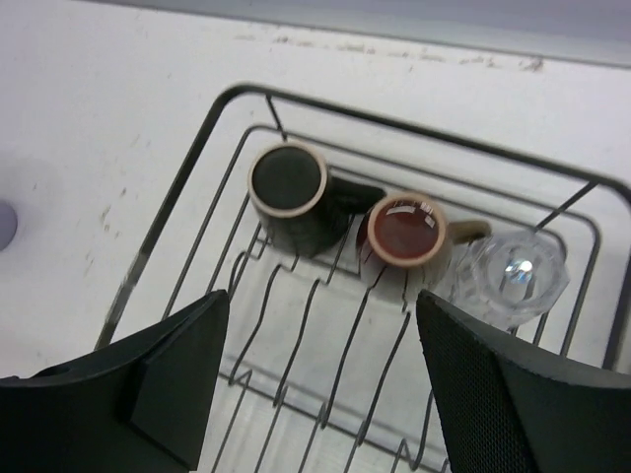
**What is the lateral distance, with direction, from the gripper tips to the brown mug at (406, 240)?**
Right: 4.7 centimetres

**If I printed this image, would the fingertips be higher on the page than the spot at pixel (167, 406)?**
Yes

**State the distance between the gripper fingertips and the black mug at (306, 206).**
About 9.1 centimetres

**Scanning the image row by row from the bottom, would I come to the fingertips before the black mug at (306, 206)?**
Yes

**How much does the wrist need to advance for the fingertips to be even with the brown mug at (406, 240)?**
About 5.4 centimetres

